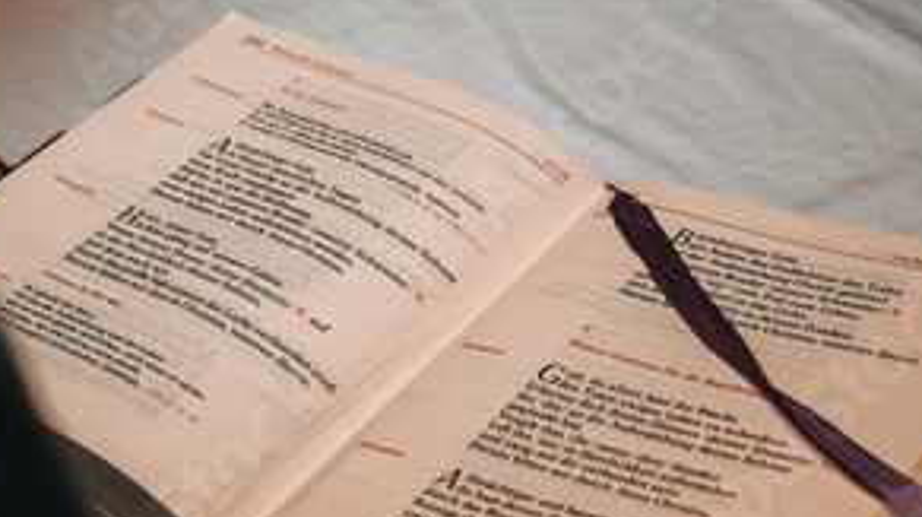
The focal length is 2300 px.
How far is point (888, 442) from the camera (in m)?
0.637
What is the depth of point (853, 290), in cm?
68.7
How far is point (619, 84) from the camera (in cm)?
85.4
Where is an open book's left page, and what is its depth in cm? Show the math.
Position in the image: (248, 271)
Opposite edges: (39, 398), (521, 118)
Size in pixels = √((521 − 39)² + (398 − 118)²) = 557 px
Physical size ≈ 17.5 cm
Distance from the camera = focal length × physical size ÷ size in pixels = 2300 × 17.5 ÷ 557 = 72.3 cm
